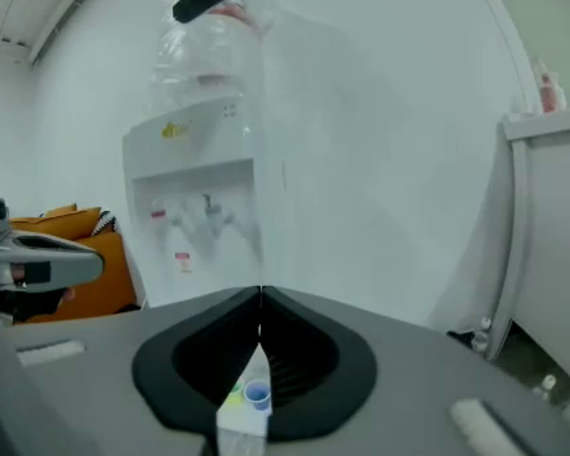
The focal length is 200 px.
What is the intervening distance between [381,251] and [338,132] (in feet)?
1.099

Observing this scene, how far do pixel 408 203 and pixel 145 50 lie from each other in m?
1.143

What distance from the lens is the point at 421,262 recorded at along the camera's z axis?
0.517m

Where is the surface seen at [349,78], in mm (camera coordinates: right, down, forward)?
(179, -378, 419)

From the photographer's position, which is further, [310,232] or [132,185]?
[310,232]

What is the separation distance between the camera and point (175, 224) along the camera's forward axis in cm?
33.3

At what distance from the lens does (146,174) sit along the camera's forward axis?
12.26 inches

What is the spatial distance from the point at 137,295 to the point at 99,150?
0.799 meters

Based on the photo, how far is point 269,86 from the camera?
0.457m

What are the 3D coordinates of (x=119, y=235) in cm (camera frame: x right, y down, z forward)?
(-83.2, 6.7, 81.6)

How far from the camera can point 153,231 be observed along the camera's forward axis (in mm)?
343

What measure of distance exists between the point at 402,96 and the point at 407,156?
15.6cm

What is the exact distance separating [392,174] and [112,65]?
1.311 meters

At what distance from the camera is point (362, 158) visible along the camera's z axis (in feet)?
1.554

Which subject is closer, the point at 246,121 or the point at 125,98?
the point at 246,121

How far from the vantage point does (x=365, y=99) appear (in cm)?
42.9

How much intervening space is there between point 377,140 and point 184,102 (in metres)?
0.469

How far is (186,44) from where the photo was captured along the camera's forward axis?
0.283 metres

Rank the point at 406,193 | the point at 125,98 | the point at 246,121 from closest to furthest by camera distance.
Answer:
the point at 246,121
the point at 406,193
the point at 125,98

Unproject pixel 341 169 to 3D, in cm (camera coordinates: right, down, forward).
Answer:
(14.8, -14.7, 49.0)

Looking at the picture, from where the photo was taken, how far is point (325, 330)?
7.5cm

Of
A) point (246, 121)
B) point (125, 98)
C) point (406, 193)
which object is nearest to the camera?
point (246, 121)

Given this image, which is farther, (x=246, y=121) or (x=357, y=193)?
(x=357, y=193)
